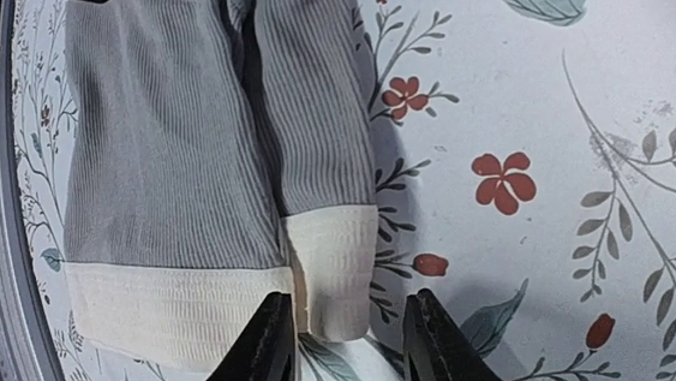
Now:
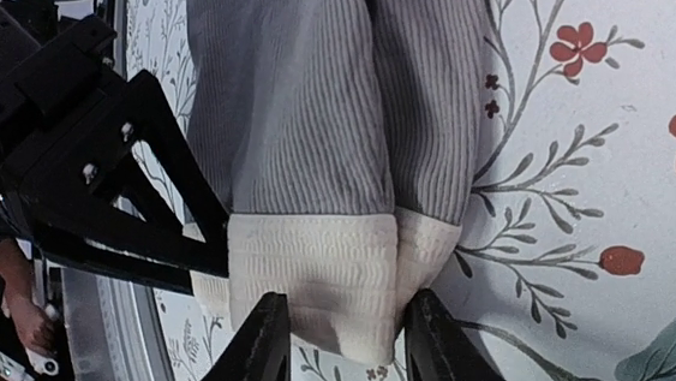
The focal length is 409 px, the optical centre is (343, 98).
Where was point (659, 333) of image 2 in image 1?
[464, 322]
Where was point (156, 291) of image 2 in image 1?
[40, 283]
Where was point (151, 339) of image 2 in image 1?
[35, 329]
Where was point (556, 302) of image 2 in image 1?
[380, 294]
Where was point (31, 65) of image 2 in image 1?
moved
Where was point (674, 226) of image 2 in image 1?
[472, 241]
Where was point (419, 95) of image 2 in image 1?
[273, 123]
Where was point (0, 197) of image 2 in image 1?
out of view
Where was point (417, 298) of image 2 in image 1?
on the gripper
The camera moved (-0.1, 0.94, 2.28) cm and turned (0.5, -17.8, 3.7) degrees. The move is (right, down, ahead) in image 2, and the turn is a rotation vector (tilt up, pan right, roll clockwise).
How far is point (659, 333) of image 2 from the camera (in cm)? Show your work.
Match in image 1: (464, 322)
Lens distortion: too large to triangulate
Depth ≈ 5.5 cm
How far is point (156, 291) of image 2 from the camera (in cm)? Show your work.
Match in image 1: (40, 283)
Lens distortion: too large to triangulate
Depth ≈ 22.6 cm
